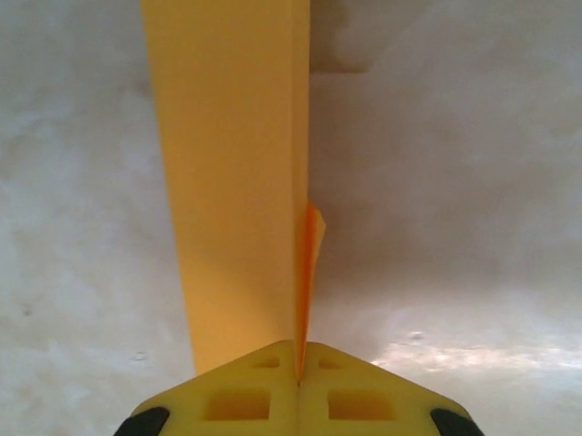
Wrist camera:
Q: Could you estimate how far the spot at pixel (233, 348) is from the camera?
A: approximately 15.3 cm
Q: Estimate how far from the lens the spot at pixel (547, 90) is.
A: approximately 10.8 cm
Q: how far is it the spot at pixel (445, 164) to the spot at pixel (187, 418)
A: approximately 9.4 cm
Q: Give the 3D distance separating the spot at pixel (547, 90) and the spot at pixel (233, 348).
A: approximately 12.7 cm
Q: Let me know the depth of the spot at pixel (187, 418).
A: approximately 6.3 cm
